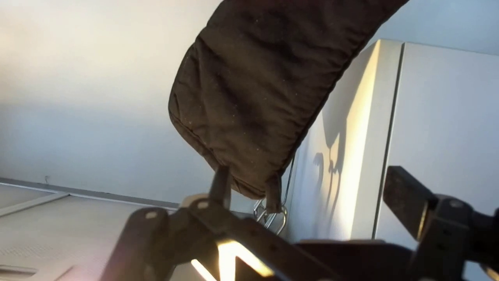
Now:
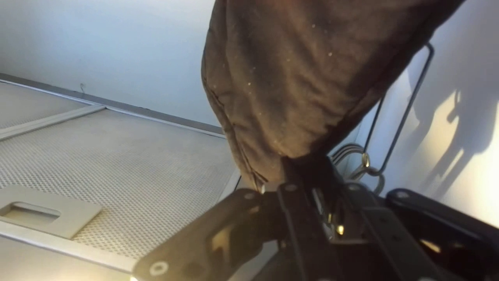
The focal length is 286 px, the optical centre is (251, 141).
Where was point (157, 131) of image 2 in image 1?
[118, 209]
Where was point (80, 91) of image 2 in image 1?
[44, 183]
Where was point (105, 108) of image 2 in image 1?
[69, 195]
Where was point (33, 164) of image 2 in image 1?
[8, 238]
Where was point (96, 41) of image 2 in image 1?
[64, 138]
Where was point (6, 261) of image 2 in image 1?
out of view
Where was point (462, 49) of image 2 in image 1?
[329, 124]
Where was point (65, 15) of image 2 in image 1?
[38, 119]
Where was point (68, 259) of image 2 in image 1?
out of view
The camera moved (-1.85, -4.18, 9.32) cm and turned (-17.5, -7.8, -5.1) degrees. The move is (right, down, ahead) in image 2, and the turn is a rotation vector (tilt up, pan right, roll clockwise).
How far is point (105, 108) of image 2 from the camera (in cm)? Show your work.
Same point in image 1: (69, 195)
Lens distortion: small
Without the rotation = (69, 195) rotated by (17.5, 7.8, 5.1) degrees = (120, 93)
Shift in x = 120 - 105 = 15 px
Pixels from centre = 120 - 251 = -131 px
Depth = (focal length · move right - pixels from centre · move ahead) / shift = (286 · (-1.85) - (-131) · 9.32) / 15 = (-529.1 - (-1220.92)) / 15 = 691.82 / 15 = 46.1 cm
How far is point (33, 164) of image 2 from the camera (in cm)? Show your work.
Same point in image 1: (8, 238)
Lens distortion: small
Without the rotation = (8, 238) rotated by (17.5, 7.8, 5.1) degrees = (73, 125)
Shift in x = 73 - 33 = 40 px
Pixels from centre = 73 - 251 = -178 px
Depth = (focal length · move right - pixels from centre · move ahead) / shift = (286 · (-1.85) - (-178) · 9.32) / 40 = (-529.1 - (-1658.96)) / 40 = 1129.86 / 40 = 28.2 cm
